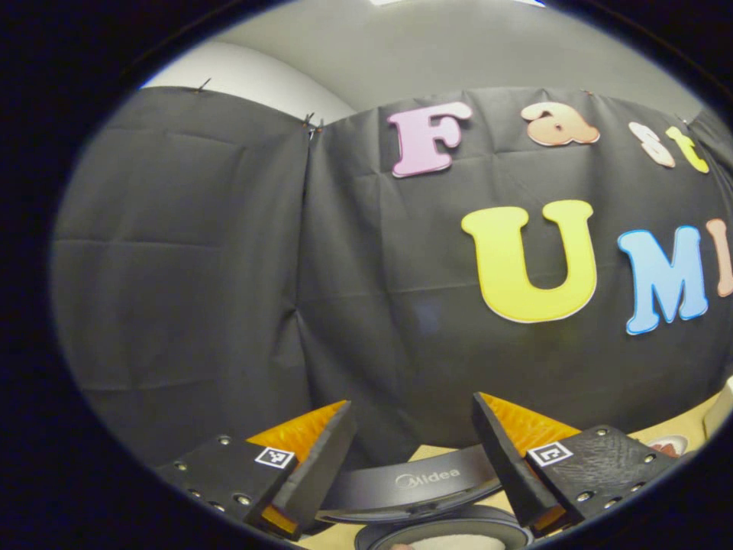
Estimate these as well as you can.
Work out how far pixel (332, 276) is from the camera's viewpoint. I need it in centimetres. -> 73.1 cm
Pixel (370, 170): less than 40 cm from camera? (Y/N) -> N
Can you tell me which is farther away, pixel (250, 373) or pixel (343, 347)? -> Pixel (343, 347)
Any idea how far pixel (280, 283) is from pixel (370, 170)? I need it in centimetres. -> 51.8 cm
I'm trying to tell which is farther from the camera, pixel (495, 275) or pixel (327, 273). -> Pixel (327, 273)
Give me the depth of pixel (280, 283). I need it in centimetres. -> 71.8 cm
